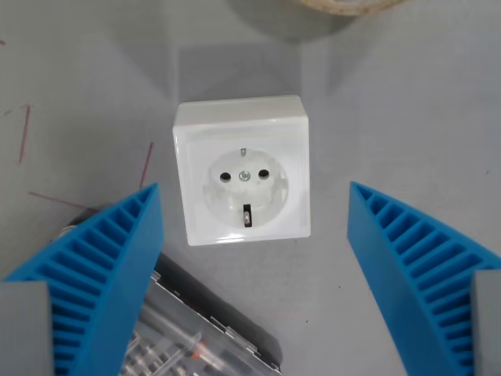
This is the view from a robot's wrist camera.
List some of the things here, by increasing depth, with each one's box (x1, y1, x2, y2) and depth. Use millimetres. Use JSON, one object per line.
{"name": "white power socket", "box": [173, 96, 310, 245], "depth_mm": 229}
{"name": "clear plastic box", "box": [120, 277, 281, 376], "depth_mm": 290}

